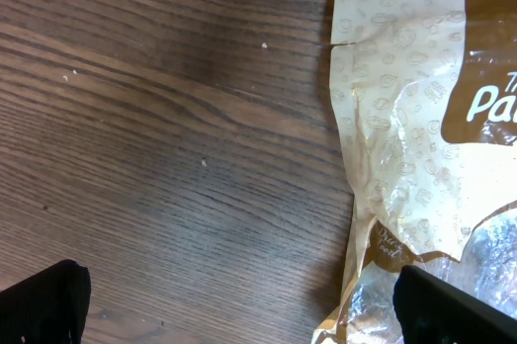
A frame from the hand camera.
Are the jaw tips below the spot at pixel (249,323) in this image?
No

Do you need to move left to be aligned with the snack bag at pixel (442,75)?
No

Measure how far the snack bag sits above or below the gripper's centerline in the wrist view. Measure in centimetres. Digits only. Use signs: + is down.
-5.2

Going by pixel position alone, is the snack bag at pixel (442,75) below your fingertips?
No

